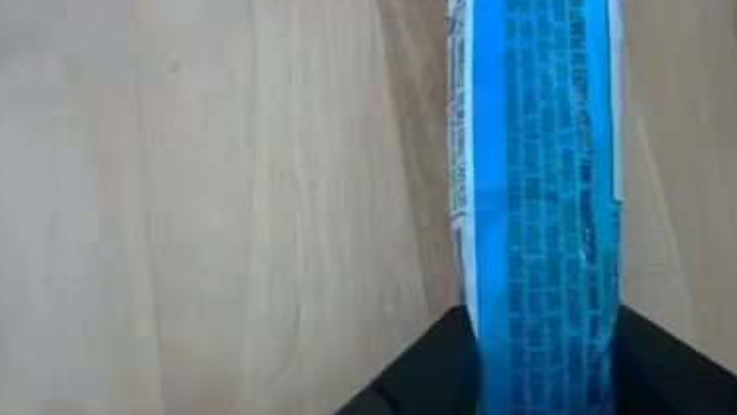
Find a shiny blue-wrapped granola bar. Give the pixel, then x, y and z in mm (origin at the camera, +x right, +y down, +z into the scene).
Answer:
(541, 201), at (25, -1, 90)

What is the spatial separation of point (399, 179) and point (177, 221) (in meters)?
0.040

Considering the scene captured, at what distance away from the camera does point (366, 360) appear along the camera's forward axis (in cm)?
11.0

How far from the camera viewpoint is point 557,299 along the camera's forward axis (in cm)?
8.7

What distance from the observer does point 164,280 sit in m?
0.116

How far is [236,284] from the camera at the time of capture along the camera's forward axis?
0.115 m

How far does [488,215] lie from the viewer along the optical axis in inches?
3.56

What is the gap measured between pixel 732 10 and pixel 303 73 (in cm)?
8.6

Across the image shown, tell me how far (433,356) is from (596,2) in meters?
0.058

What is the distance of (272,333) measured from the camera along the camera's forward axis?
112 mm

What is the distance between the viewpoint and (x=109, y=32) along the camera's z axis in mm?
127

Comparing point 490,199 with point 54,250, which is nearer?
point 490,199

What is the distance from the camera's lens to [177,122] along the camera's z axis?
0.122 metres

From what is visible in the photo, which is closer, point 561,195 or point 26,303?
point 561,195

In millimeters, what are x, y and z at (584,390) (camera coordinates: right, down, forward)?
(30, 26, 85)

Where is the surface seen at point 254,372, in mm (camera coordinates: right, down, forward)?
(-19, 28, 111)
